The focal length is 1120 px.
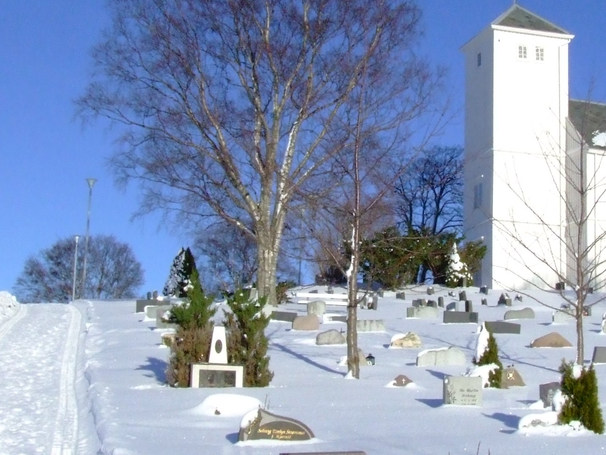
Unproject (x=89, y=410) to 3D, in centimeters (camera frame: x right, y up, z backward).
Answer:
(-271, -233, -1449)

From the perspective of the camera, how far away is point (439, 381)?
702 inches

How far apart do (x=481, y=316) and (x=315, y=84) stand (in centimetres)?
789

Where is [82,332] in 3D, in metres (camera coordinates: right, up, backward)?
(-5.29, -2.52, -27.41)

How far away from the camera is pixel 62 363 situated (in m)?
20.6

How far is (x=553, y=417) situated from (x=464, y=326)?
15.1 meters

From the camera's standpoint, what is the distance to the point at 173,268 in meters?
47.4

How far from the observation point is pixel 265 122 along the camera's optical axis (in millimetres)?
29477

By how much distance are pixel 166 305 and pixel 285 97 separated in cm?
688

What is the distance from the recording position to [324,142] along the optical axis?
96.7 ft

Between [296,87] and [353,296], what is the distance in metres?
11.6

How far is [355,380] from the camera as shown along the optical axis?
1785 centimetres

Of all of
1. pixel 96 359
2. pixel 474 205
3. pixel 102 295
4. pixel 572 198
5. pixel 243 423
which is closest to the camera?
pixel 243 423

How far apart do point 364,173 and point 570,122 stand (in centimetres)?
2125

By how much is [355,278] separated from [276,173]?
34.0ft

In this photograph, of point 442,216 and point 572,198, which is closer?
point 572,198

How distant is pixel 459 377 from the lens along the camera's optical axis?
1507cm

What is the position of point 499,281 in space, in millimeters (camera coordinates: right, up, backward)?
(7352, -2031, -41692)

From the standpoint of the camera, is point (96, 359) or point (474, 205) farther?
point (474, 205)

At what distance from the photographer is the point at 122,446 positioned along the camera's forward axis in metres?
11.3

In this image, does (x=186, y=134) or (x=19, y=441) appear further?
(x=186, y=134)

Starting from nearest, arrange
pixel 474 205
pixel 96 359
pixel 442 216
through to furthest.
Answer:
pixel 96 359, pixel 474 205, pixel 442 216

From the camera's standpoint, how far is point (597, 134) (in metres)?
44.0
